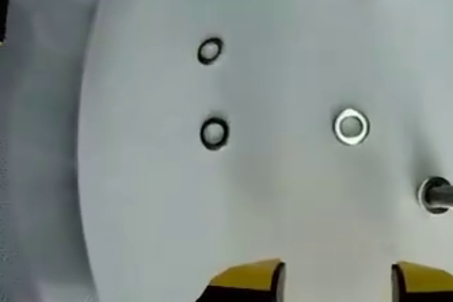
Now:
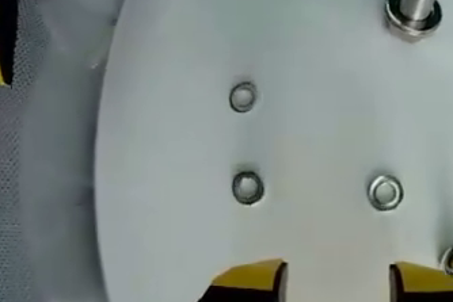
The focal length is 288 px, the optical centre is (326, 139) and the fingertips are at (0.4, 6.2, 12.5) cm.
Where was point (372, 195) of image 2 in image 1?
[338, 128]
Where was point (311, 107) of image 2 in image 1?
[273, 53]
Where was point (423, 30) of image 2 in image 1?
out of view
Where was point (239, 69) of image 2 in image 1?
[207, 28]
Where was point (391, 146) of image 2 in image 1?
[354, 82]
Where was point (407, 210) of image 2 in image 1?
[375, 143]
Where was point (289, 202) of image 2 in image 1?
[256, 145]
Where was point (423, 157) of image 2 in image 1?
[388, 91]
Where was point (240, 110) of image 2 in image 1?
[207, 62]
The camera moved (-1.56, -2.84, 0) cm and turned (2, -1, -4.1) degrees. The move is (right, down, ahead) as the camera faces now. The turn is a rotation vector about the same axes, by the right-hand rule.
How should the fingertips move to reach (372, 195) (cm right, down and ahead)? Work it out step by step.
In image 1: (338, 128)
Lens distortion: small
With the camera's turn undone = (338, 128) rotated by (-2, 1, 4.1) degrees = (343, 139)
Disparity in y = 139 - 195 = -56 px
Pixels from centre = 139 - 139 = 0 px
Depth = (focal length · move down - pixels from centre · move ahead) / disparity = (288 · (-2.84) - 0 · 0) / (-56) = (-817.92 - 0) / (-56) = -817.92 / (-56) = 14.6 cm
Right of the camera = (x - centre x) · depth / focal length = (372 - 326) · 14.6 / 288 = 2.3 cm
Down from the camera = (y - centre y) · depth / focal length = (195 - 139) · 14.6 / 288 = 2.8 cm
From the fingertips = (right, down, depth) - fingertips = (2.3, 2.8, 14.6) - (0.4, 6.2, 12.5) = (1.9, -3.4, 2.1) cm
Is that point where the fingertips would close? no
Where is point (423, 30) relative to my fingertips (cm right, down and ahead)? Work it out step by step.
In image 1: out of view, so can't triangulate
Depth ≈ 15.2 cm
Right of the camera ≈ 5.6 cm
Down from the camera ≈ -6.4 cm
From the fingertips = (right, down, depth) - fingertips = (5.6, -6.4, 15.2) - (0.4, 6.2, 12.5) = (5.2, -12.6, 2.7) cm
Is that point where the fingertips would close? no
